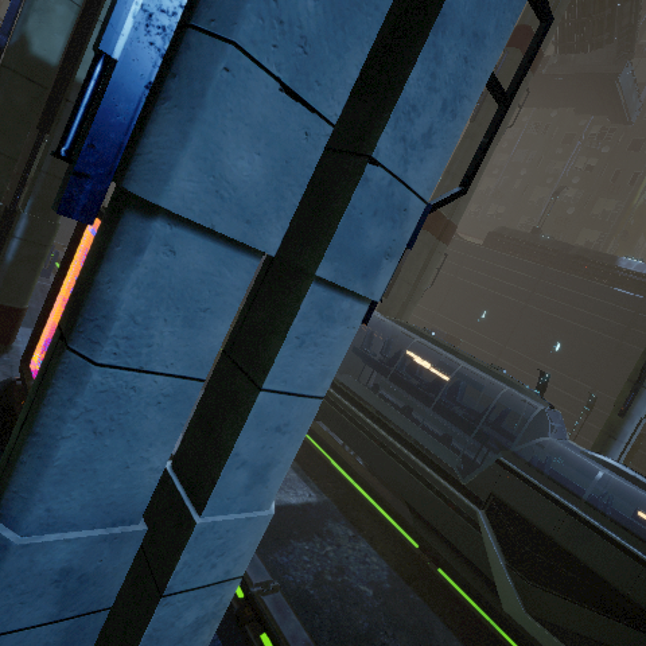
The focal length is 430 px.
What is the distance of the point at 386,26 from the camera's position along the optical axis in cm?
310

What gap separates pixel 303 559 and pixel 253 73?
11.3 metres

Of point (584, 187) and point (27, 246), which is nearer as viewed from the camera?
point (27, 246)

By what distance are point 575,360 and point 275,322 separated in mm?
28123

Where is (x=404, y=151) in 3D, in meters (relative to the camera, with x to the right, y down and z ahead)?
(0.59, -1.25, 3.06)

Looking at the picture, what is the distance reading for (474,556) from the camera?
1102 cm

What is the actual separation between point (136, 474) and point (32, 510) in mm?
555

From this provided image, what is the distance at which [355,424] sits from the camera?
567 inches

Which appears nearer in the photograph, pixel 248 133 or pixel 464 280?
pixel 248 133

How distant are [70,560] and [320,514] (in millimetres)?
11359

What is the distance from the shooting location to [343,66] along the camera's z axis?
8.25 feet

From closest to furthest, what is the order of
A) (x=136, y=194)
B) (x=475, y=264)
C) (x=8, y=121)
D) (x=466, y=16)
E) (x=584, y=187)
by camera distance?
(x=136, y=194) < (x=466, y=16) < (x=8, y=121) < (x=475, y=264) < (x=584, y=187)

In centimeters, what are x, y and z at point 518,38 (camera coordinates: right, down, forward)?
(882, -1282, 1872)

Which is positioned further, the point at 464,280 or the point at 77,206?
the point at 464,280

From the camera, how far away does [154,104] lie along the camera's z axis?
88.4 inches

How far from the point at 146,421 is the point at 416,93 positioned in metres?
2.82

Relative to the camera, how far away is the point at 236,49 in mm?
2128

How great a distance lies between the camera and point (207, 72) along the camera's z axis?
2.15 meters

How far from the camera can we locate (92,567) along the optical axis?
2881mm

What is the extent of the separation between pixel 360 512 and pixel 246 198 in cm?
1383

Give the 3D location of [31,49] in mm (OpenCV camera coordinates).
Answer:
(-6506, -6140, 9631)

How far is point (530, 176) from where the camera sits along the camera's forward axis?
41344 mm

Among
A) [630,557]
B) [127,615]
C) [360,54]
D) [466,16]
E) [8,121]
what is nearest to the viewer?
[360,54]
